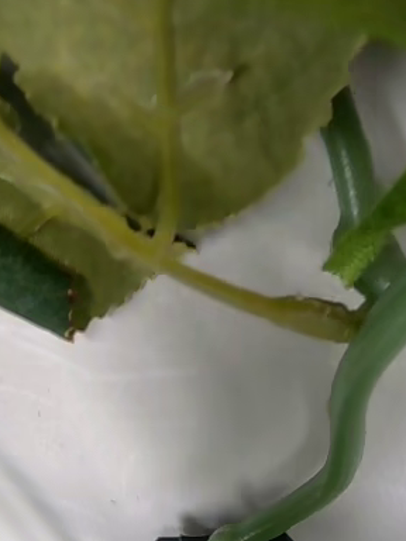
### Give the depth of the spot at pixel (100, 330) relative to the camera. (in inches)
3.2 inches

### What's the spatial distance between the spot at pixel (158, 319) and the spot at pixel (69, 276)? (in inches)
0.5 inches

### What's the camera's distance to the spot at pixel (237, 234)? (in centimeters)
6.8 centimeters

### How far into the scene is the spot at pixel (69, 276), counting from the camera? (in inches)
2.9 inches

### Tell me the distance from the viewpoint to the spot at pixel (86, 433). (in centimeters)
9.2 centimeters

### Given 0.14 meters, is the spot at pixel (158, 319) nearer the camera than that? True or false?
true

